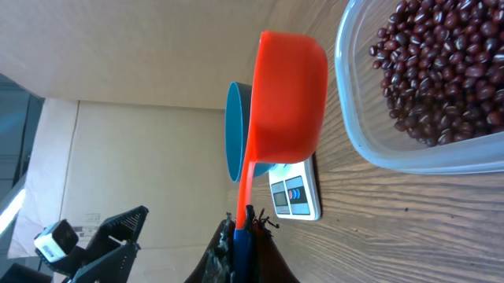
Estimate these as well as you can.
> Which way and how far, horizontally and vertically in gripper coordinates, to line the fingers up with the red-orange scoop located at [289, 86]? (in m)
right 0.015, up 0.049
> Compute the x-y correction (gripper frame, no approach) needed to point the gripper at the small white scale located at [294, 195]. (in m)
right 0.066, down 0.166
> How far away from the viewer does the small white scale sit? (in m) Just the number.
0.388
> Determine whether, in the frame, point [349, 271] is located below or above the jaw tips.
below
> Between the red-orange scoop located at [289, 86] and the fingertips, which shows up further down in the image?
the fingertips
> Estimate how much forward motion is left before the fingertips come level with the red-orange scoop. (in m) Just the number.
0.028
